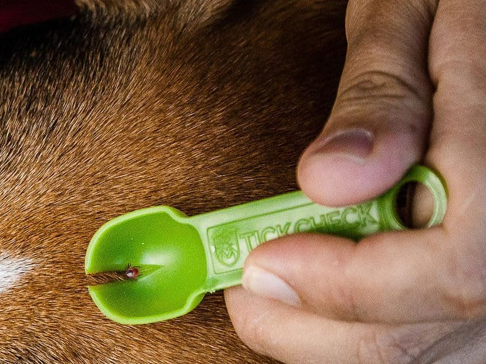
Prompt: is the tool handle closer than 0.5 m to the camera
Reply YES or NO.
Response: YES

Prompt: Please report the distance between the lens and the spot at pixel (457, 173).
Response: 0.200 m

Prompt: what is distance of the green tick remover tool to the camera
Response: 0.224 m

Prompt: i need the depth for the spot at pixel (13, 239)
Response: 0.243 m

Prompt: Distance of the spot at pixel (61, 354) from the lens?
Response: 0.246 m

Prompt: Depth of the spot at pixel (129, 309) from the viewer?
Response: 0.237 m

